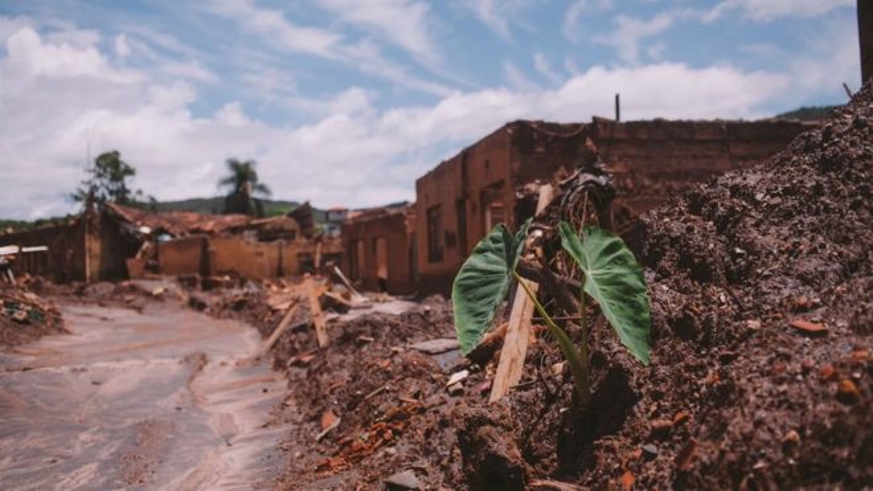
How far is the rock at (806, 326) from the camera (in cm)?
309.0
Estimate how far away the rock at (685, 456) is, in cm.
292.3
